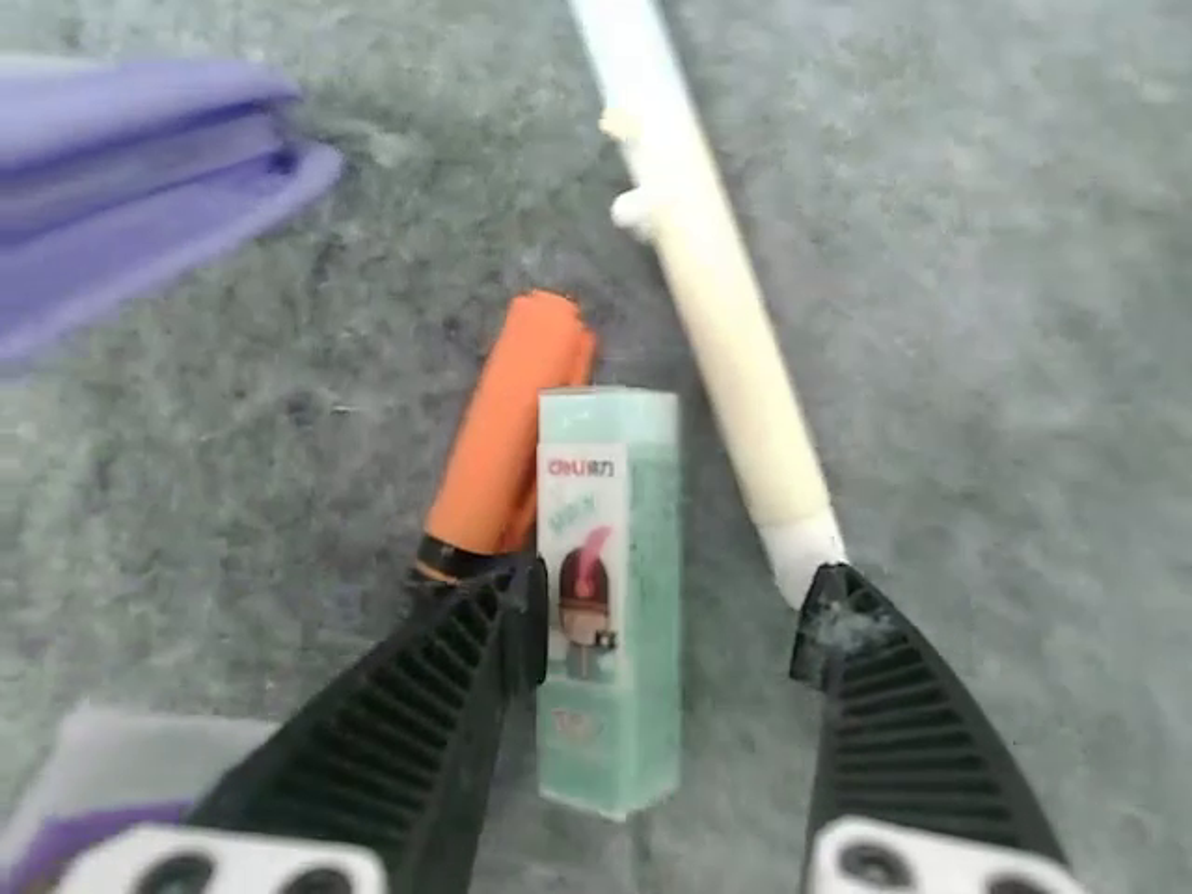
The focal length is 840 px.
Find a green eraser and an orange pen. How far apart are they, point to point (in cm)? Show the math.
Green eraser: at (606, 596), depth: about 12.2 cm
Orange pen: at (503, 447), depth: about 12.7 cm
Offset in the image plane: about 2.7 cm
Depth offset = 12.7 - 12.2 = 0.5 cm
Total distance = sqrt(offset in the image plane^2 + depth offset^2) = sqrt(2.7^2 + 0.5^2) = 2.7 cm
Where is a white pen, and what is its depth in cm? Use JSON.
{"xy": [719, 317], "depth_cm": 12.8}
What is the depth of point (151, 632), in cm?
14.0
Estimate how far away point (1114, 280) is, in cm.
13.3
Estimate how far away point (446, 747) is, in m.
0.09
